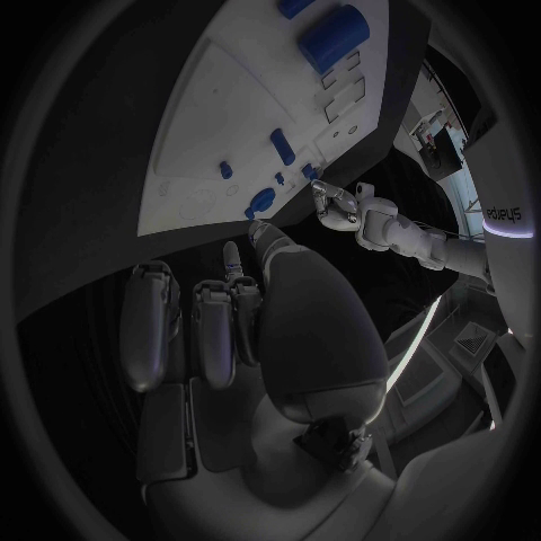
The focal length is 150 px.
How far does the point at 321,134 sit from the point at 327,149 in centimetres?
6.1

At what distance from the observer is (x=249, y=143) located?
0.153 metres

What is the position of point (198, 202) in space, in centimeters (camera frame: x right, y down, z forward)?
(-10.4, -8.3, 21.0)

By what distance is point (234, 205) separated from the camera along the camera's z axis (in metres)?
0.285

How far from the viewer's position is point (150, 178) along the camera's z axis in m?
0.121

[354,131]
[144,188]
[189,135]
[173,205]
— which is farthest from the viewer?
[354,131]

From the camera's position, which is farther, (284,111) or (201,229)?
(201,229)

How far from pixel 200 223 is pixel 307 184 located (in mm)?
291

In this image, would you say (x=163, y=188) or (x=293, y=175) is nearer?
(x=163, y=188)

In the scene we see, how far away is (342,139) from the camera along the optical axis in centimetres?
24.9

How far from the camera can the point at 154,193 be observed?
0.459ft

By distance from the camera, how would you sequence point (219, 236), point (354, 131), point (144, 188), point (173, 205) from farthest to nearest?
point (219, 236), point (354, 131), point (173, 205), point (144, 188)

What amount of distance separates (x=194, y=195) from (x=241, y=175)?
7.3 centimetres

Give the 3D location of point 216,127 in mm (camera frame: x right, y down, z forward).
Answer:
(-46, -105, 111)

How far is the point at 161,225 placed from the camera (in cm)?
19.5

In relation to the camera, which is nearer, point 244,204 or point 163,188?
point 163,188

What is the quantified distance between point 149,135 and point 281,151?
0.457ft

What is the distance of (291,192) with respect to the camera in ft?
1.252

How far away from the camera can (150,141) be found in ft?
0.309

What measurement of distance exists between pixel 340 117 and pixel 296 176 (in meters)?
0.142

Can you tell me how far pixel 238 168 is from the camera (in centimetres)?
18.3

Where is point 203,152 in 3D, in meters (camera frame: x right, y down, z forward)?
(-0.063, -0.094, 0.127)

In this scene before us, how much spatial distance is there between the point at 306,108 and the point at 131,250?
317 mm
